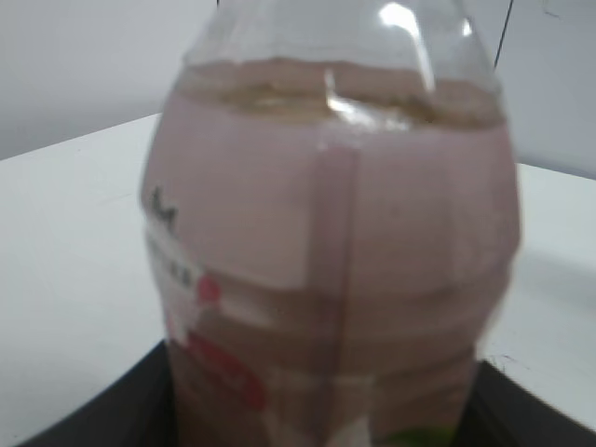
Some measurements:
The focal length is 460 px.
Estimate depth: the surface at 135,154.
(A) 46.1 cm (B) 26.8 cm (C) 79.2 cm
A
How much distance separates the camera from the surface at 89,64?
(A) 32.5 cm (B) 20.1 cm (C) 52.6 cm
C
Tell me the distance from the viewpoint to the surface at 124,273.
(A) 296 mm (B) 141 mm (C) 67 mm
A
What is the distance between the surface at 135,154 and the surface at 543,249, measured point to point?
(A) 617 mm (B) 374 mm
B
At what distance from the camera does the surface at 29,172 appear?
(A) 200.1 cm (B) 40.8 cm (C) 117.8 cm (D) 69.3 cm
B
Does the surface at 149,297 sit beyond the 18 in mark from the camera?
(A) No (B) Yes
A
